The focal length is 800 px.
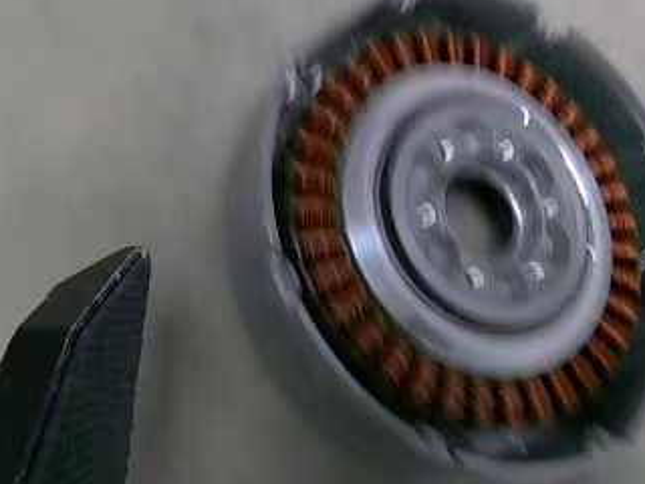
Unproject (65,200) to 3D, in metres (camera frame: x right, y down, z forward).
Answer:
(-0.039, -0.006, 0.120)

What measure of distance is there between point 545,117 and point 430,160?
0.090 ft

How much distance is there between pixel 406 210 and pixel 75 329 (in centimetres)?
6.2

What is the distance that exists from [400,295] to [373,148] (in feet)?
0.079

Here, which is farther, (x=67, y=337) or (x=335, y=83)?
(x=335, y=83)

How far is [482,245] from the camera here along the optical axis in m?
0.139

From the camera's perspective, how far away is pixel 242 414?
0.397ft

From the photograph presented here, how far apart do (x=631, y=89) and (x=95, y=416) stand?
5.58 inches

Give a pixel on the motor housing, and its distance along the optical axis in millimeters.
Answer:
(462,224), 139 millimeters

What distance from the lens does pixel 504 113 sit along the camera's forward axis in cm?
14.1

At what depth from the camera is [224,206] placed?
0.131 meters

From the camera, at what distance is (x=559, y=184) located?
14.2 cm

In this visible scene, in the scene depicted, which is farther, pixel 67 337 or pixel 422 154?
pixel 422 154

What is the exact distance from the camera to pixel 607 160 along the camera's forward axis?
0.493 feet

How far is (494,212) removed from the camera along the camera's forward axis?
142 millimetres

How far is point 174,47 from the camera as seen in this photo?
135 millimetres

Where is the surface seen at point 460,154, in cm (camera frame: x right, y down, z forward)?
(2.4, -1.5, 13.6)
